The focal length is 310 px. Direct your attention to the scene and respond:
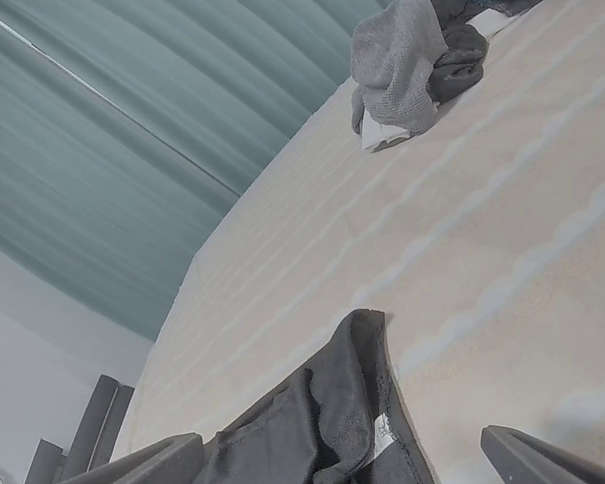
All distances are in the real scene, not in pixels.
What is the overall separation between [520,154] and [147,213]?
1961 millimetres

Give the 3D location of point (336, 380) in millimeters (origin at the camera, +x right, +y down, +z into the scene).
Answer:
(22, 91, 189)

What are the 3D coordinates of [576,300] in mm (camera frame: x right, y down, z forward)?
(127, 24, 108)

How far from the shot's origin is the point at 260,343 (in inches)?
13.74

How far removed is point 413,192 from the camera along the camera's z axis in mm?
277

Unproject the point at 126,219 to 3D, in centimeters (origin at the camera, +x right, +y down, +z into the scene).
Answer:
(-111.5, -16.4, 182.9)

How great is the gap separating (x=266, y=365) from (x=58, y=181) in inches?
83.35

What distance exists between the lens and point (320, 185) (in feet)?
1.685

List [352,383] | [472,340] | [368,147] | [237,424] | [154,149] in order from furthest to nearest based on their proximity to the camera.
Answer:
[154,149], [368,147], [237,424], [352,383], [472,340]

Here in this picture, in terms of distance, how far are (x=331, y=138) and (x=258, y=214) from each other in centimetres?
28.2

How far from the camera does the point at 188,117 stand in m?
1.513

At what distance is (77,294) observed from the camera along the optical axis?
2.181 meters

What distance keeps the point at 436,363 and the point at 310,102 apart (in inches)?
59.67

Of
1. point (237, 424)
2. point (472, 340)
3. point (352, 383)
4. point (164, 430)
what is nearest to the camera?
point (472, 340)

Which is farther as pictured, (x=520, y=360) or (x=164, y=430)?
(x=164, y=430)

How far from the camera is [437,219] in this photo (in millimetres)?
227

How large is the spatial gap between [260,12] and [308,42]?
0.263m

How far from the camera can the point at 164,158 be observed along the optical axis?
1.629 m

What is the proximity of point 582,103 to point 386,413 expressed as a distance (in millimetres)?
256

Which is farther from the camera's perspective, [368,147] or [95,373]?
[95,373]

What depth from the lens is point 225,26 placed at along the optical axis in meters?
1.285

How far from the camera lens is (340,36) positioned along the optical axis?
1.300 meters

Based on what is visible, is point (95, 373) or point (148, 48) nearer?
point (148, 48)
